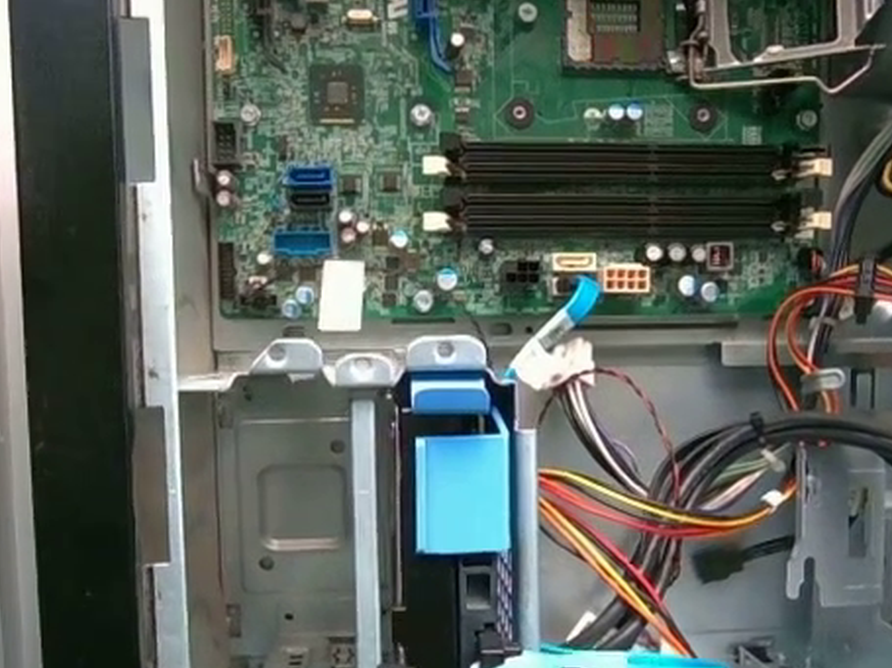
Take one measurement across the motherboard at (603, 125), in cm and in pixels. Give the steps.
True span ~ 24.2 cm
Edges: (210, 125), (818, 125)
Span in the image = 818 - 210 = 608 px
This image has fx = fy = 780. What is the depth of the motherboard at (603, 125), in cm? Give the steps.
Distance from the camera = focal length * true span / span in the image = 780 * 24.2 / 608 = 31.0 cm
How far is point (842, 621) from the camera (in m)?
0.310
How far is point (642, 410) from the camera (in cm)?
33.1
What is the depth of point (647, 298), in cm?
31.6
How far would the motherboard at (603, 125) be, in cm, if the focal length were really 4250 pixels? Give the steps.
Distance from the camera = focal length * true span / span in the image = 4250 * 24.2 / 608 = 169.2 cm
